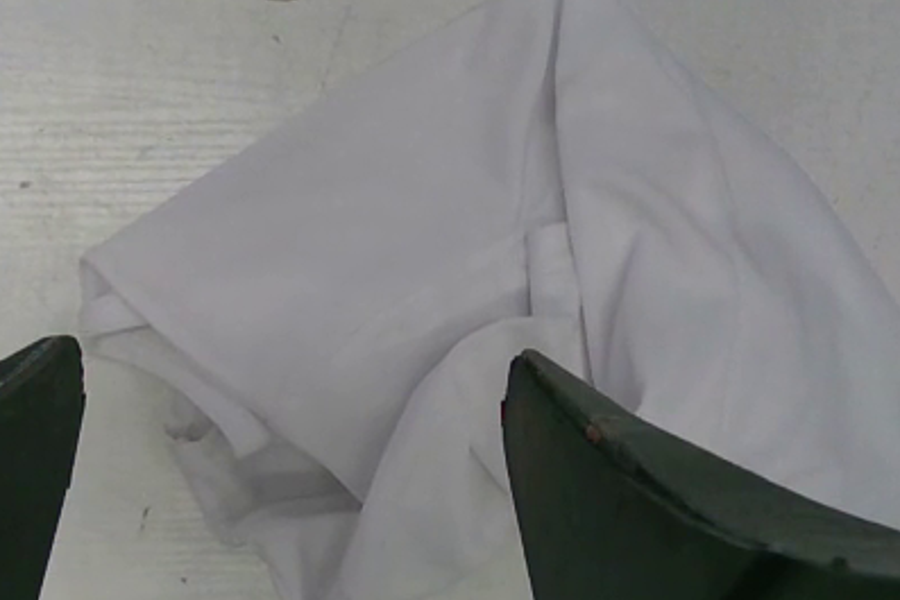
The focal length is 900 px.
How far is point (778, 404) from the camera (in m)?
0.378
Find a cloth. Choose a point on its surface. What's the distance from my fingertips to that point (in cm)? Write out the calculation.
Where the fingertips would meet: at (289, 364), depth ≈ 14.9 cm
Cloth: at (529, 184), depth ≈ 36.9 cm
Ahead = object depth − fingertip depth = 36.9 − 14.9 = 22.0 cm
Right of the fingertips ≈ 9.2 cm
Down from the fingertips ≈ -4.9 cm
Distance = √(ahead² + right² + down²) = √(22.0² + 9.2² + (-4.9)²) = 24.3 cm
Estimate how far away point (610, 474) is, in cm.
9.3
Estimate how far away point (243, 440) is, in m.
0.344
